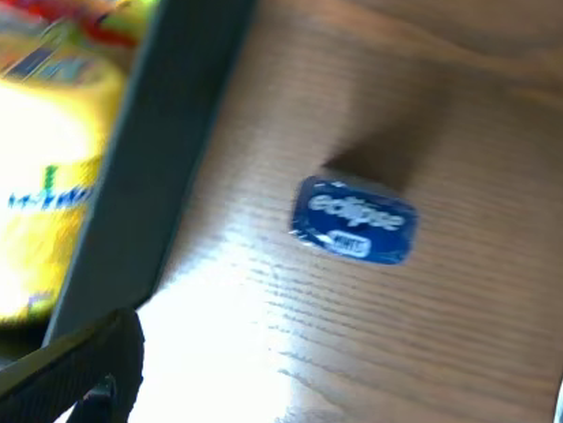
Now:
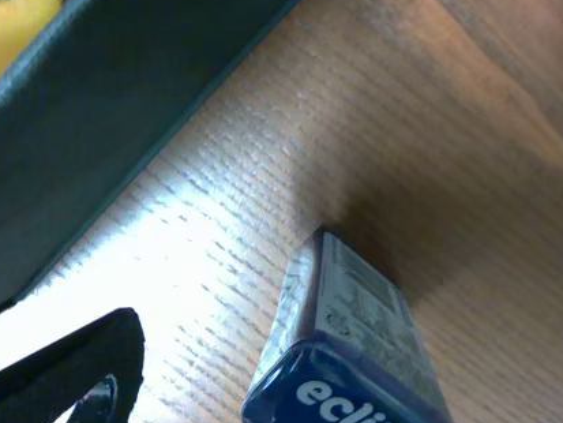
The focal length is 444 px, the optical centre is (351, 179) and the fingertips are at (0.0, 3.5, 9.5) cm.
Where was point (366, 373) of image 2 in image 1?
[347, 184]
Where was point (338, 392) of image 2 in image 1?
[335, 196]
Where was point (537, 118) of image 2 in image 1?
[428, 37]
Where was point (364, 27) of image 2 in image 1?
[292, 30]
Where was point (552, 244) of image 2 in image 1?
[476, 113]
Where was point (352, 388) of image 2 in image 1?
[341, 191]
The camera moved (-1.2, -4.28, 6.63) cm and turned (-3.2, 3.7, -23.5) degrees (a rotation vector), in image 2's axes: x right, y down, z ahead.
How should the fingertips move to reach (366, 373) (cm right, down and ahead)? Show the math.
Match in image 1: (347, 184)
Lens distortion: small
Corrected for the turn = (347, 184) rotated by (3.2, -3.7, 23.5) degrees = (322, 152)
Parallax in y = 152 - 373 = -221 px
Pixels from centre = 152 - 179 = -27 px
Depth = (focal length × move down - pixels from centre × move ahead) / parallax = (444 × (-4.28) - (-27) × 6.63) / (-221) = (-1900.32 - (-179.01)) / (-221) = -1721.31 / (-221) = 7.8 cm
Right of the camera = (x - centre x) × depth / focal length = (366 - 351) × 7.8 / 444 = 0.3 cm
Down from the camera = (y - centre y) × depth / focal length = (373 - 179) × 7.8 / 444 = 3.4 cm
Offset = (right, down, depth) - fingertips = (0.3, 3.4, 7.8) - (0.0, 3.5, 9.5) = (0.3, -0.1, -1.7) cm
Is that point where the fingertips would close? yes
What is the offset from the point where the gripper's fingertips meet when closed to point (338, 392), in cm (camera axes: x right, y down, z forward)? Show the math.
Match in image 1: (335, 196)
Lens distortion: small
Corrected for the turn = (335, 196) rotated by (3.2, -3.7, 23.5) degrees = (307, 158)
Parallax in y = 158 - 392 = -234 px
Pixels from centre = 158 - 179 = -21 px
Depth = (focal length × move down - pixels from centre × move ahead) / parallax = (444 × (-4.28) - (-21) × 6.63) / (-234) = (-1900.32 - (-139.23)) / (-234) = -1761.09 / (-234) = 7.5 cm
Right of the camera = (x - centre x) × depth / focal length = (338 - 351) × 7.5 / 444 = -0.2 cm
Down from the camera = (y - centre y) × depth / focal length = (392 - 179) × 7.5 / 444 = 3.6 cm
Offset = (right, down, depth) - fingertips = (-0.2, 3.6, 7.5) - (0.0, 3.5, 9.5) = (-0.2, 0.1, -2.0) cm
Is that point where the fingertips would close? yes
